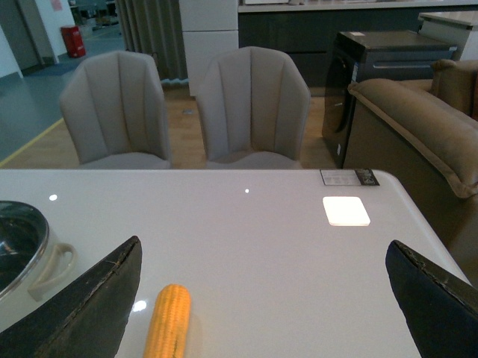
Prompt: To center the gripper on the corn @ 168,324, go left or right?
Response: Should be left.

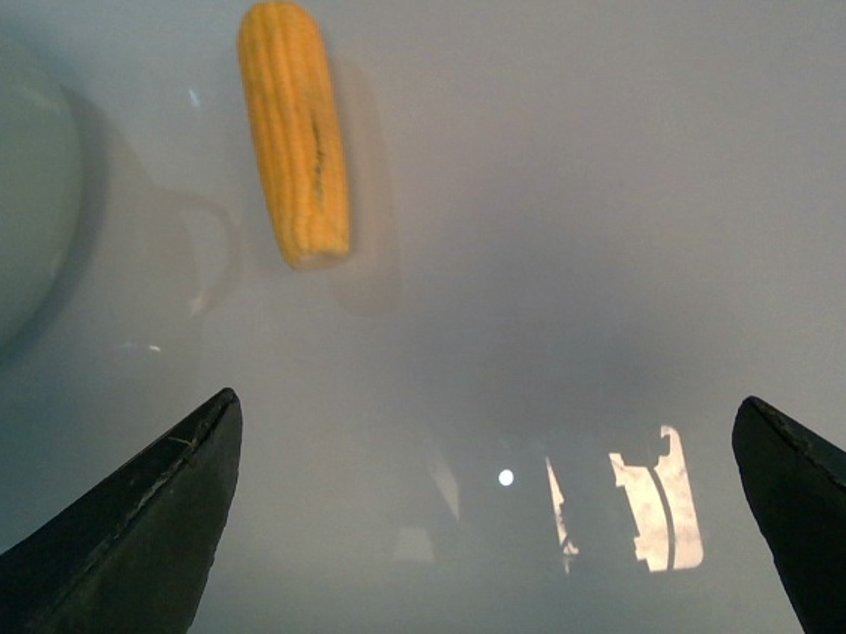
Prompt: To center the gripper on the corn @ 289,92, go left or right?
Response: Should be left.

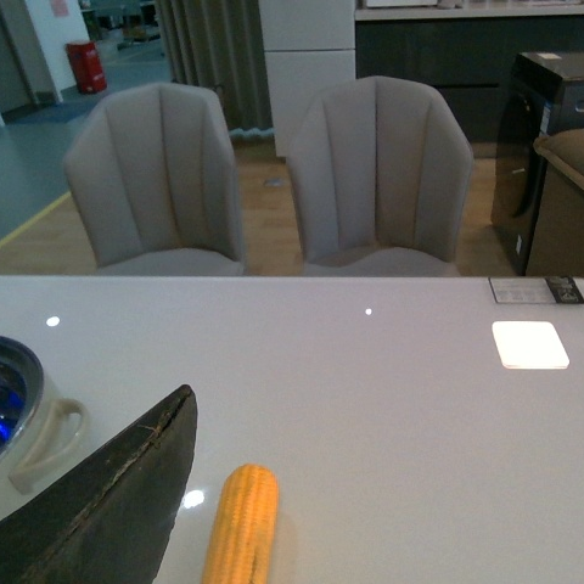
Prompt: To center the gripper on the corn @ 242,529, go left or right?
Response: Should be left.

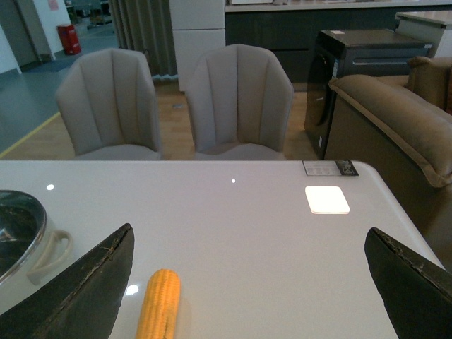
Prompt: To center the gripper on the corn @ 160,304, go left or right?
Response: Should be left.

